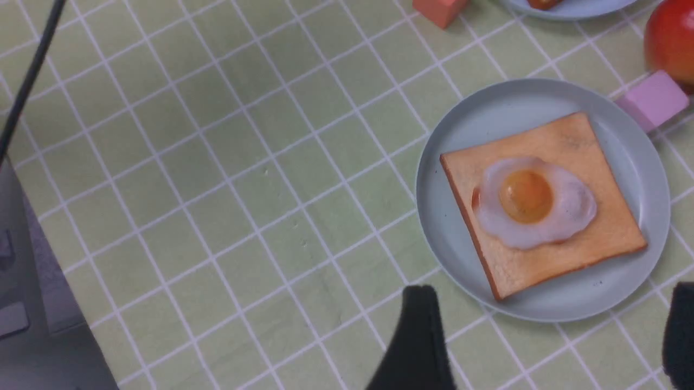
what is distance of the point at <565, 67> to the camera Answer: 41.3 cm.
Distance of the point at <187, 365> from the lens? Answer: 36.4 cm.
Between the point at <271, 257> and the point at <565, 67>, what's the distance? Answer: 28.8 cm.
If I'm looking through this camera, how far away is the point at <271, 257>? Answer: 38.1 cm.
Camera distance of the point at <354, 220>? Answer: 38.7 cm.
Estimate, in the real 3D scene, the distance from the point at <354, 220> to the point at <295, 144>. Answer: 7.9 cm.
